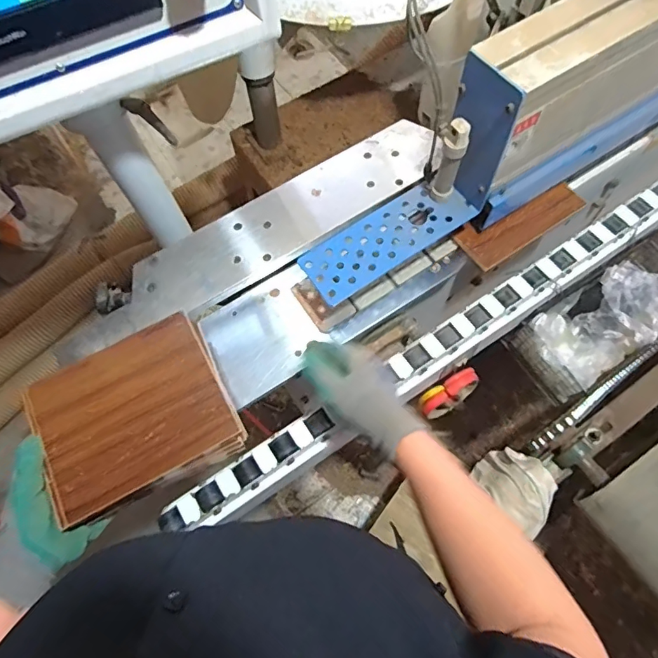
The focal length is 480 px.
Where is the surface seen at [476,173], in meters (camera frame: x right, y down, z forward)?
(0.171, -0.180, 0.555)

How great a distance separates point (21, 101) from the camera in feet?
1.469

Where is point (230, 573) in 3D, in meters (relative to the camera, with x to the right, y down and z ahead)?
(-0.058, 0.145, 0.283)

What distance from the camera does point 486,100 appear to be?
1.586ft

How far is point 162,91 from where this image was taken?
230.5cm

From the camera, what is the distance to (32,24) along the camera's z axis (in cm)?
40.7

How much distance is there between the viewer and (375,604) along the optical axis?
10.37 inches

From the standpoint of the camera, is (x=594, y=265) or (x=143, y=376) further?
(x=594, y=265)

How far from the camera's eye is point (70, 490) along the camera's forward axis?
1.531 ft

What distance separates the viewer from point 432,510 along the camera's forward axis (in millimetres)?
422

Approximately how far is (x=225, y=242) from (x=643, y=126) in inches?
24.17

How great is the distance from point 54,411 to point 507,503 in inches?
27.78

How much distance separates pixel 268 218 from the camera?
26.18 inches

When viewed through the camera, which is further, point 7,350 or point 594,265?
point 7,350

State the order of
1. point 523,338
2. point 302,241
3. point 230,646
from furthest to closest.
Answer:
point 523,338 > point 302,241 > point 230,646

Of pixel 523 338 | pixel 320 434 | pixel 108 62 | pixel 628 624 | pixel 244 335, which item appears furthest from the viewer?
pixel 628 624

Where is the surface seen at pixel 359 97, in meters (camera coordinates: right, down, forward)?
(0.078, -0.596, 1.230)

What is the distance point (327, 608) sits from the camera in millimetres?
261

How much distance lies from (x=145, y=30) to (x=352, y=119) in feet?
2.736

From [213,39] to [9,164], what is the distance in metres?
2.063

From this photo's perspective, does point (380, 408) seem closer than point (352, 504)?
Yes

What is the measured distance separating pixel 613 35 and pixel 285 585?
564 mm

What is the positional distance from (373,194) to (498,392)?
1.022m
